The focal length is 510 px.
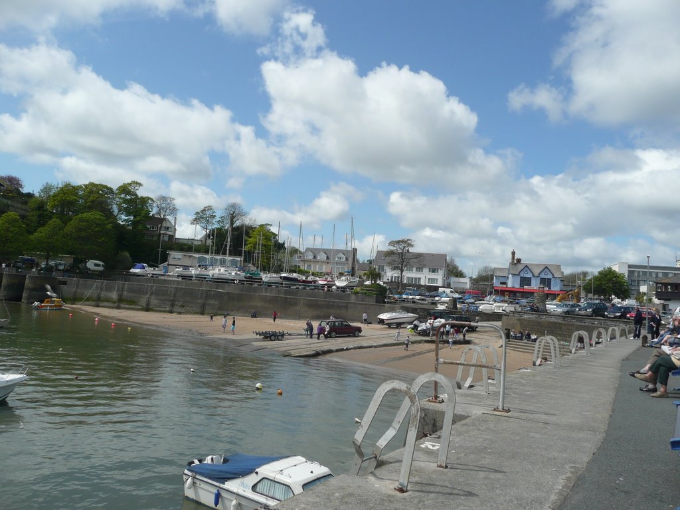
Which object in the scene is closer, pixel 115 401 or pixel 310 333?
pixel 115 401

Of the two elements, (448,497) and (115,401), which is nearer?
(448,497)

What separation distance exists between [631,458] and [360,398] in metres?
14.9

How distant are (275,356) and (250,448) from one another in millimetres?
19890

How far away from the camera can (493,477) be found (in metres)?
5.28

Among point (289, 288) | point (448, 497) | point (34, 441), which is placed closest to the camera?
point (448, 497)

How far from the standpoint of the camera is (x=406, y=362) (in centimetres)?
3278

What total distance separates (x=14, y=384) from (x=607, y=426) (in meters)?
17.3

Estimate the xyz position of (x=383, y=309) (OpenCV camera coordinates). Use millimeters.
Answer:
(4915, 6190, 57094)

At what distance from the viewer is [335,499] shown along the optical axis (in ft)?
14.3

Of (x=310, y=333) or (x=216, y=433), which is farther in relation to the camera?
(x=310, y=333)

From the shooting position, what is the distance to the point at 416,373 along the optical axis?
2909 cm

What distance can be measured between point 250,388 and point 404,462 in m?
17.8

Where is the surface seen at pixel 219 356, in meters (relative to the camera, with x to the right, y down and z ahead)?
(-7.36, 6.23, 30.88)

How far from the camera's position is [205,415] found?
54.1ft

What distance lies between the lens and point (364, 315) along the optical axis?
55156 millimetres

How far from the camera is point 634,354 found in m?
21.2

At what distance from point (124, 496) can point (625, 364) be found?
630 inches

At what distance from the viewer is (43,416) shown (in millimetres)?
15461

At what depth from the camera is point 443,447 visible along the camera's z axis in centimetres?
550

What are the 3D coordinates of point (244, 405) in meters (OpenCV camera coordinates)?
(-3.48, 5.46, 18.34)

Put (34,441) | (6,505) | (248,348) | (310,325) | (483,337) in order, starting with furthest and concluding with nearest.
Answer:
(483,337) → (310,325) → (248,348) → (34,441) → (6,505)

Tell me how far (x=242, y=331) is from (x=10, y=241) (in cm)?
4860
